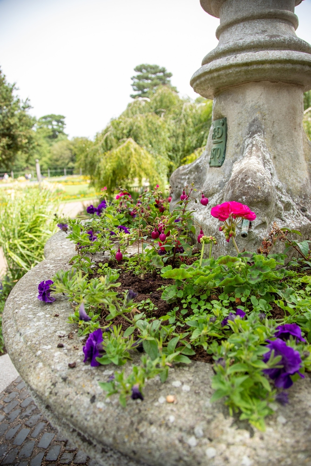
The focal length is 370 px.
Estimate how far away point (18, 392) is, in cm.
114.2
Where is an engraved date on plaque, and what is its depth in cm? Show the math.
Location: (219, 142)
Endpoints: (216, 166), (221, 118)
Size in pixels = √((221 − 216)² + (166 − 118)²) = 48 px
Real size ≈ 14.3 cm
Distance = focal length × real size ÷ size in pixels = 370 × 14.3 ÷ 48 = 110.2 cm
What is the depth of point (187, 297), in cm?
73.5
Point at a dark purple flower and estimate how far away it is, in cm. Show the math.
Location: (285, 361)
Endpoints: (278, 338), (287, 387)
Size in pixels = √((287 − 278)² + (387 − 338)²) = 50 px
Real size ≈ 7.1 cm
Distance = focal length × real size ÷ size in pixels = 370 × 7.1 ÷ 50 = 52.5 cm
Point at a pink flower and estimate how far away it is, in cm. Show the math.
Location: (232, 211)
Endpoints: (210, 210), (255, 214)
Size in pixels = √((255 − 210)² + (214 − 210)²) = 45 px
Real size ≈ 8.6 cm
Distance = focal length × real size ÷ size in pixels = 370 × 8.6 ÷ 45 = 70.7 cm
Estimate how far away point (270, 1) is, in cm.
101.0
